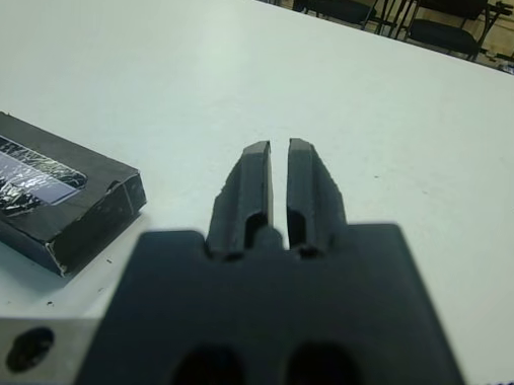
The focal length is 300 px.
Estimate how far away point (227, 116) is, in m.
0.276
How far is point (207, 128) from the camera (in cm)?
25.7
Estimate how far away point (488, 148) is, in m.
0.306
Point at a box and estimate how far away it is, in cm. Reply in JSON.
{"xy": [52, 198], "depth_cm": 14.5}
